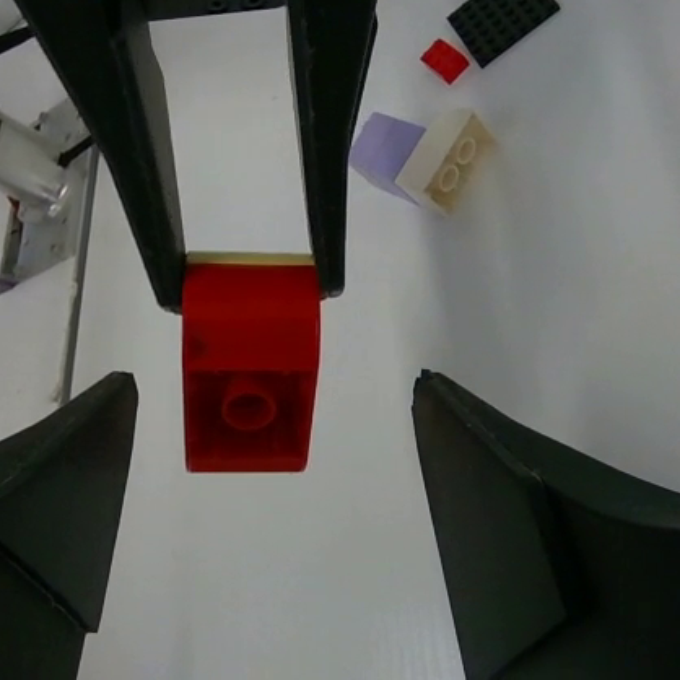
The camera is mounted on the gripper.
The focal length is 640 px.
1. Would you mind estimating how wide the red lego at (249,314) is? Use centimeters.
3.1 cm
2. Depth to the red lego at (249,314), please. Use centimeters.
14.5 cm
